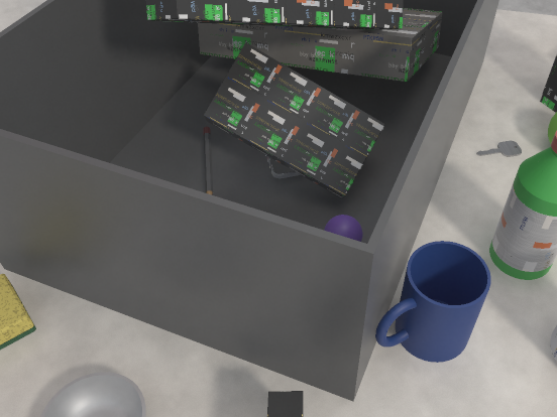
- what depth is the bottle at pixel (542, 206) at
Report lengths in meters.
- The bottle at pixel (542, 206) sits 0.536 metres from the camera.
- Tell me the distance from the camera to pixel (375, 326). Report lengths in meters.
- In this image, the depth of pixel (375, 326) is roughly 0.522 metres.
- In this picture, how far from the camera is pixel (305, 375)? Report lengths in meters.
- Pixel (305, 375) has a depth from the camera of 0.534 metres.
- Pixel (46, 154) and pixel (455, 71): which of them is farther from the lens?
- Seen from the camera, of pixel (46, 154) and pixel (455, 71) the further one is pixel (455, 71).
- Between pixel (383, 249) and pixel (524, 199), which is at greater depth?
- Measured from the camera, the farther of pixel (383, 249) and pixel (524, 199) is pixel (524, 199).
- Work out how far pixel (394, 284) is from the camera's viewpoint. Report lengths in meters.
- The camera sees pixel (394, 284) at a depth of 0.569 metres.
- Using depth, how far is the bottle at pixel (542, 206) from pixel (46, 154)? Report lengths in meters.
- A string stretched from the bottle at pixel (542, 206) to pixel (46, 154) would measure 0.432 metres.
